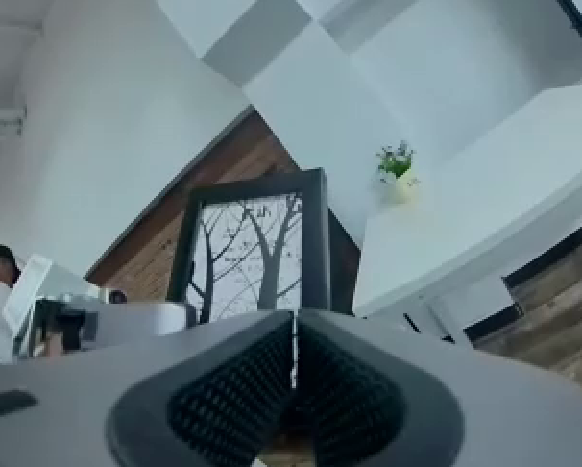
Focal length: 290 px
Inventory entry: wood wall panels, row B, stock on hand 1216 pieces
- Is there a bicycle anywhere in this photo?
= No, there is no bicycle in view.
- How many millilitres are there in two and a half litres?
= There are 2500 millilitres in two and a half litres.
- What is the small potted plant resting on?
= A white surface
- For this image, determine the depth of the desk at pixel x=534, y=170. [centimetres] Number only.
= 46.0
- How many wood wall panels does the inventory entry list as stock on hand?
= The entry lists 1216 pieces on hand.
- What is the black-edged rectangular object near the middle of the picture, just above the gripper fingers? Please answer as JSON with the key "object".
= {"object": "framed picture of bare trees"}
